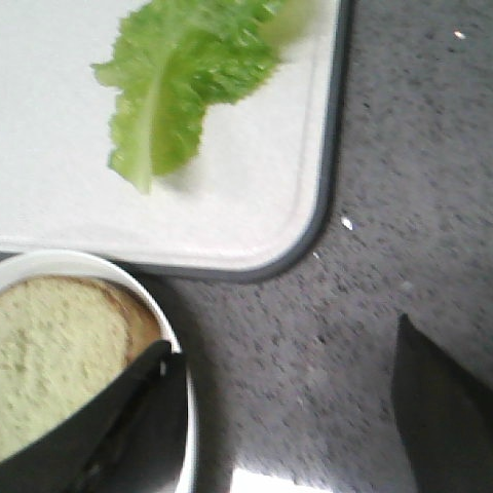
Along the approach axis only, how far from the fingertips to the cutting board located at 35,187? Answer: approx. 201 millimeters
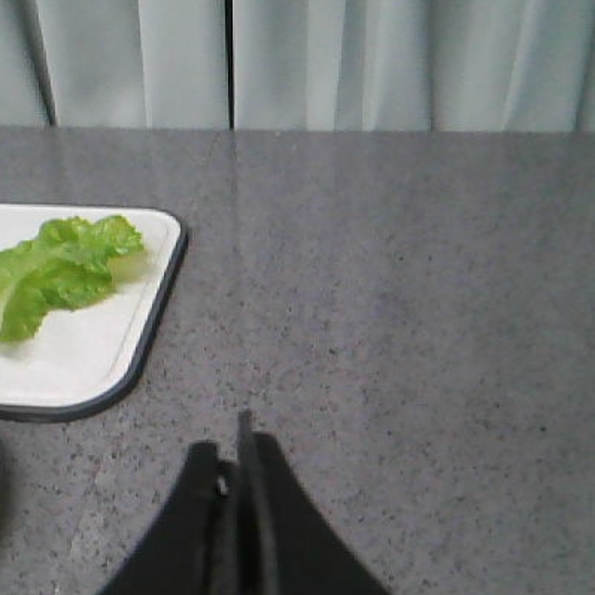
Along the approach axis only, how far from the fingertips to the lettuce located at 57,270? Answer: approx. 386 millimeters
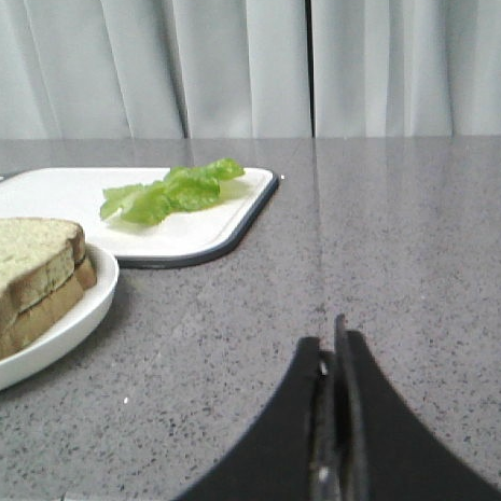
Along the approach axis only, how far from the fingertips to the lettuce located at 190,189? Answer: approx. 379 millimeters
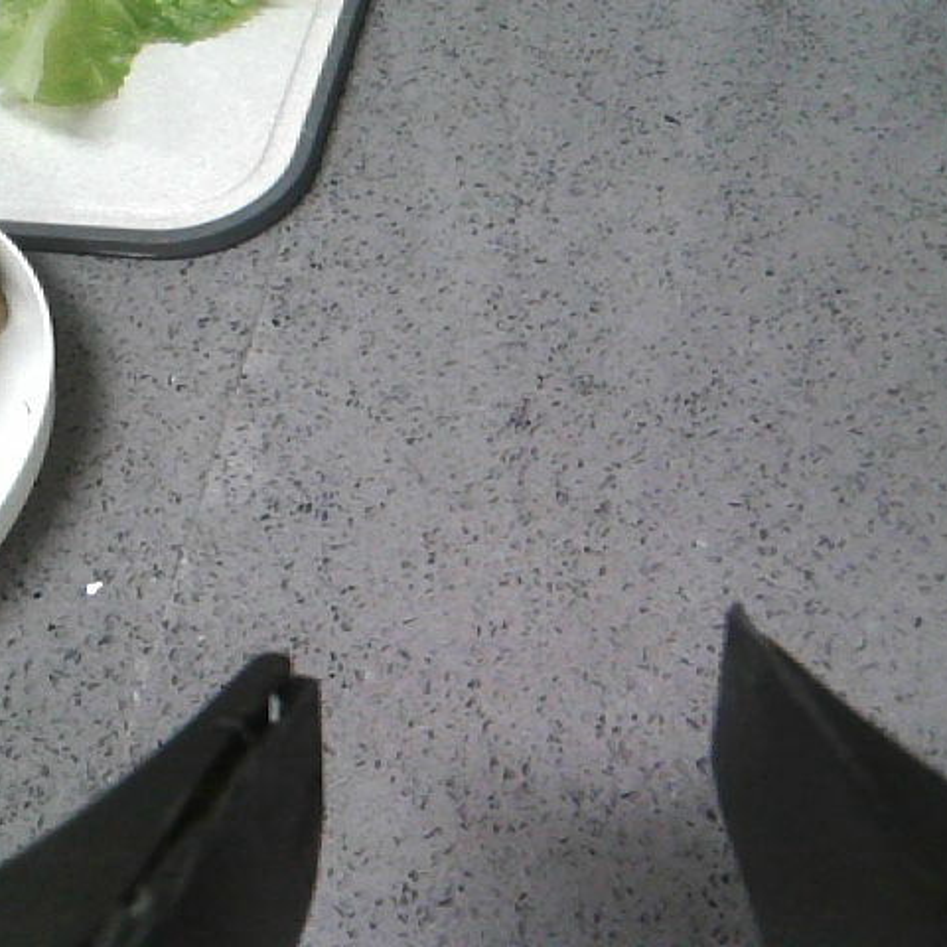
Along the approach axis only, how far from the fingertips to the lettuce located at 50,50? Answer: approx. 253 millimeters
